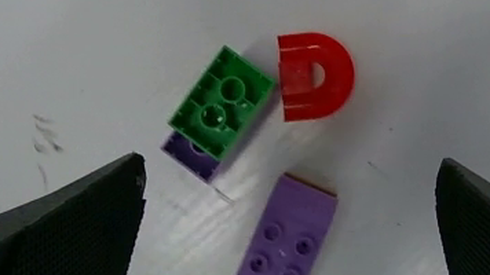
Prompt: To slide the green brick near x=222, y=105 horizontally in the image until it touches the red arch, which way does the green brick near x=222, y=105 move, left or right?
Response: Right

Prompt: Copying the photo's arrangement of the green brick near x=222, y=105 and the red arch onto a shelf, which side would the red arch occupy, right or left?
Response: Right

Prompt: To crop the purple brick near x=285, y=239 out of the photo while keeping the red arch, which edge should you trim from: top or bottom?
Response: Bottom

